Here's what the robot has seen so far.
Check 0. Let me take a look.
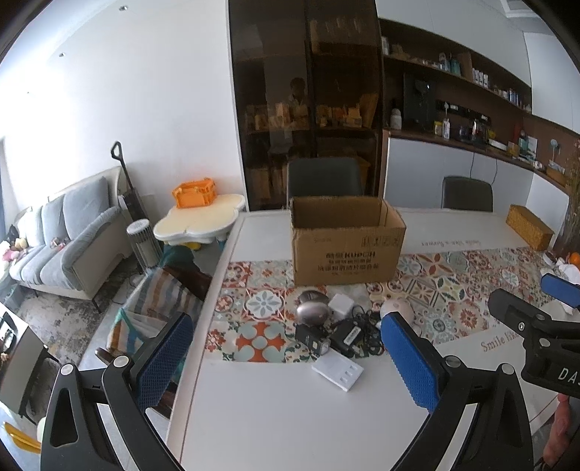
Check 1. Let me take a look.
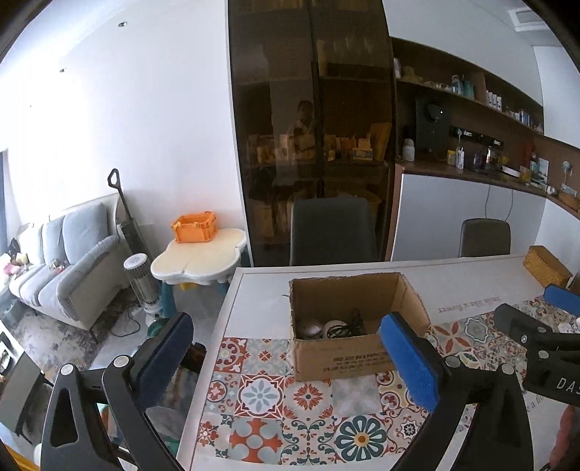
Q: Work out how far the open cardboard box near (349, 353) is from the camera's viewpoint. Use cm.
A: 32.1 cm
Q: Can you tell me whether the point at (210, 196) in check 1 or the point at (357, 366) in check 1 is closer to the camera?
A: the point at (357, 366) in check 1
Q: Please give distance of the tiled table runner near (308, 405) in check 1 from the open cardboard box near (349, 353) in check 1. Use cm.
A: 13.2 cm
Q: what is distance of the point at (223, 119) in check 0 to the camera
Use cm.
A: 144.0 cm
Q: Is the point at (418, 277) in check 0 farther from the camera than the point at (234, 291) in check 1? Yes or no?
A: no
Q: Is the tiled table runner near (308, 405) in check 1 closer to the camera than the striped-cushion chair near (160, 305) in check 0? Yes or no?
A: yes
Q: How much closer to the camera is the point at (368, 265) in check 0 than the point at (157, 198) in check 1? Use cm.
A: 111.8 cm
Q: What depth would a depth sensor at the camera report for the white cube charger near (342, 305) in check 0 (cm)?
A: 40.9 cm
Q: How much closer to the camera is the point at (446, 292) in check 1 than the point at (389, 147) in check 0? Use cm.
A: 54.8 cm
